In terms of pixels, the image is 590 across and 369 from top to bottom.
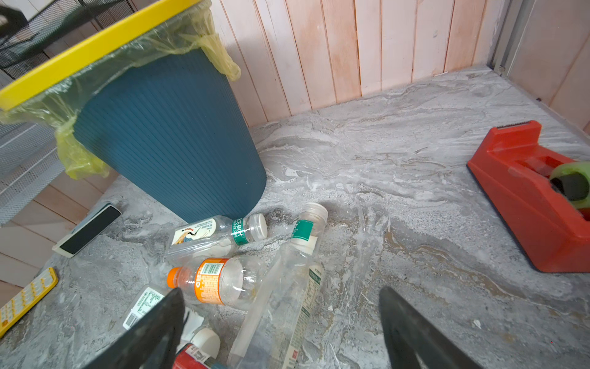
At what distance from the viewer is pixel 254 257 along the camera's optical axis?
1.036ft

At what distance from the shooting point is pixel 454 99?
1.330ft

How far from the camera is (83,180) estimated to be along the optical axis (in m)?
0.721

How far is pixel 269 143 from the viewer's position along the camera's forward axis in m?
0.536

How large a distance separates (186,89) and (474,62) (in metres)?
0.625

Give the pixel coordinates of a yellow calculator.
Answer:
(25,296)

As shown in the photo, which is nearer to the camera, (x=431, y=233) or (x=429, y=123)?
(x=431, y=233)

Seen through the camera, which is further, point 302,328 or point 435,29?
point 435,29

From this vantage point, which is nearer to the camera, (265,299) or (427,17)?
(265,299)

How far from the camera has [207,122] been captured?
281 millimetres

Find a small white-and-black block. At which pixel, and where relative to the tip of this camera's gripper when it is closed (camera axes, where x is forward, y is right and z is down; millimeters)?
(87,232), offset (435, -493, 73)

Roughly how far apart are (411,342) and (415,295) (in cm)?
20.4

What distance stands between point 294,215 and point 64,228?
78.0 cm

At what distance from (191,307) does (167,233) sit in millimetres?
191

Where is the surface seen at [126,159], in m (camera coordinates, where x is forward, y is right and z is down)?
(0.260, -0.193, -0.025)

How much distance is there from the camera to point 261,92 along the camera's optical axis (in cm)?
59.9

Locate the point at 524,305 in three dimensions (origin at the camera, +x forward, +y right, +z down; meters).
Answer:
(0.199, 0.236, 0.113)

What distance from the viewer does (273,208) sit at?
39.1cm

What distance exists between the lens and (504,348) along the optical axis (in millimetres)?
187
